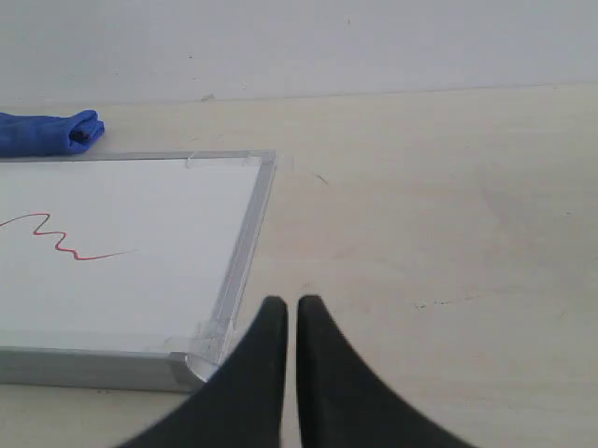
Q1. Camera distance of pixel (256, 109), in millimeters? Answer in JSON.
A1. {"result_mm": 645}

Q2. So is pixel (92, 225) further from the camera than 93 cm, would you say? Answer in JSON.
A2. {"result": false}

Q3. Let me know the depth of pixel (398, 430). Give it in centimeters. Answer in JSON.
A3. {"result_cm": 6}

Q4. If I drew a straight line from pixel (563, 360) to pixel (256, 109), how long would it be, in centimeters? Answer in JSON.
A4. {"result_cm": 48}

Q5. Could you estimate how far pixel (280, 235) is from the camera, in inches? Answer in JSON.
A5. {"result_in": 16}

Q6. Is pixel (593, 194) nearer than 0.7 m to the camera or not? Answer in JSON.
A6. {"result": true}

